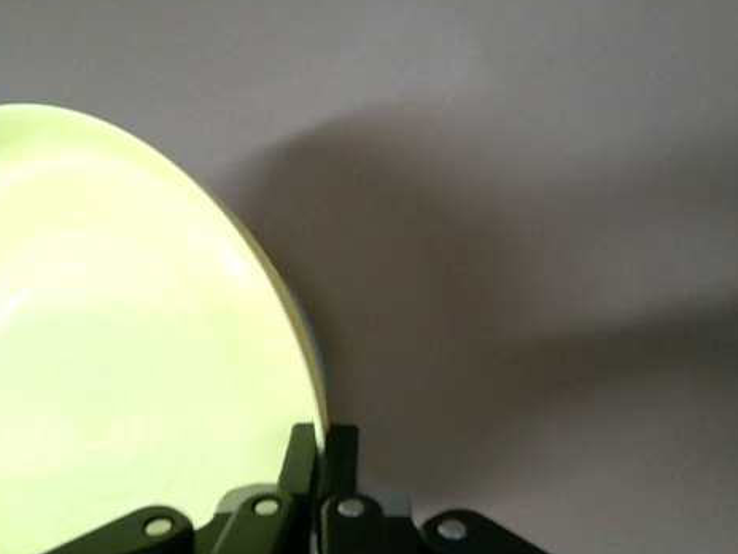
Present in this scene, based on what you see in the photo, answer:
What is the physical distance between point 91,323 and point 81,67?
0.630 ft

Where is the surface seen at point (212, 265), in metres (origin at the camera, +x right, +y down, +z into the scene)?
(-0.046, -0.004, 0.182)

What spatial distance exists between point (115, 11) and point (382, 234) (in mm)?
184

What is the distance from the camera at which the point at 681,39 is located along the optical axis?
22.7 centimetres

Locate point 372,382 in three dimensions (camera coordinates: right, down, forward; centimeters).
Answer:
(0.2, 5.2, 31.1)

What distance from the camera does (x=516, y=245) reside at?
0.881ft

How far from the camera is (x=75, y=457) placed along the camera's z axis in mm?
218

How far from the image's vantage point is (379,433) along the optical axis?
0.316m

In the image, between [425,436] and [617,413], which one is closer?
[617,413]

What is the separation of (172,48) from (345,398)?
7.84 inches

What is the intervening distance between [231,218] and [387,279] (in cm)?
14.4

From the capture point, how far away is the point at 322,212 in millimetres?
298

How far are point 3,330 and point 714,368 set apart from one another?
273 millimetres

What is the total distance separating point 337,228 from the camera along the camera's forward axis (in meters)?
0.297

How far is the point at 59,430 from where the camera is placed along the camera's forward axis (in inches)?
8.58

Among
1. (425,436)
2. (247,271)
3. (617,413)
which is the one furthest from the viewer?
(425,436)

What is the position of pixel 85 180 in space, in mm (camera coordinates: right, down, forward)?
(-89, -30, 191)

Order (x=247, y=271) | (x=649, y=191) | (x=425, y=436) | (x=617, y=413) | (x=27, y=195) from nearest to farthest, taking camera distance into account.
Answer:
(x=247, y=271) → (x=27, y=195) → (x=649, y=191) → (x=617, y=413) → (x=425, y=436)

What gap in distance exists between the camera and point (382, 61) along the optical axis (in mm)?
270

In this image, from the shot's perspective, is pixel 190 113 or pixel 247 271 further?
pixel 190 113

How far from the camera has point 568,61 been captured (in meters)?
0.243

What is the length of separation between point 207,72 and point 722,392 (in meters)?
0.275

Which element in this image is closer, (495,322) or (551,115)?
(551,115)
